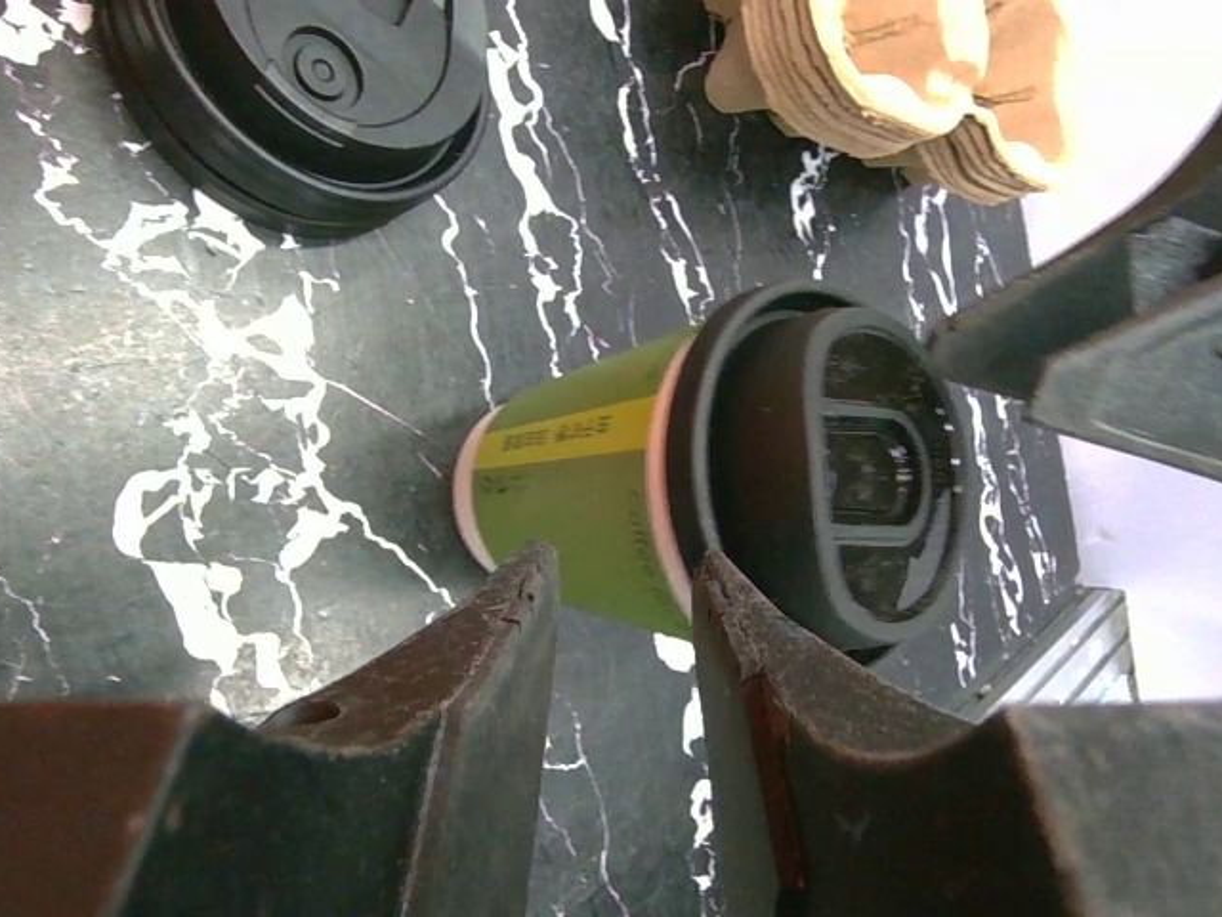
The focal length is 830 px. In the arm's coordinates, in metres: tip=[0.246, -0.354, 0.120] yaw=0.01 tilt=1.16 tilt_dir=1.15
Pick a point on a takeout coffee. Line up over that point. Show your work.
Takeout coffee: at (583, 488)
Where the gripper would land: (359, 561)
Error right in the image ≈ 0.018 m
Error up in the image ≈ 0.017 m
Image right, in the arm's axes = (cos(yaw), sin(yaw)) = (cos(0.01), sin(0.01)) = (1.000, 0.010)
Image up, in the arm's axes = (-sin(yaw), cos(yaw)) = (-0.010, 1.000)
Move = error right × image right + error up × image up = 0.018 × (1.000, 0.010) + 0.017 × (-0.010, 1.000) = (0.018, 0.017) m
Goal = tip + move = (0.246, -0.354) + (0.018, 0.017) = (0.264, -0.337) m
Distance to move = √(0.018² + 0.017²) = 0.025 m
Lined up before the move (within 0.02 m)? 0.025 ≥ 0.02, so no
